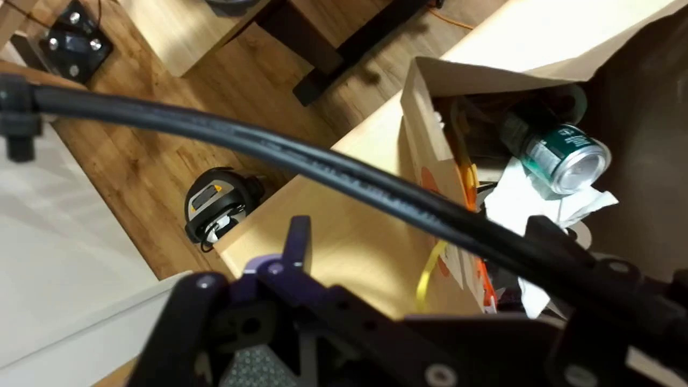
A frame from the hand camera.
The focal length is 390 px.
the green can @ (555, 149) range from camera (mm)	367
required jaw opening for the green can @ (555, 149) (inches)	2.2
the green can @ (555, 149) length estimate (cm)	10.7
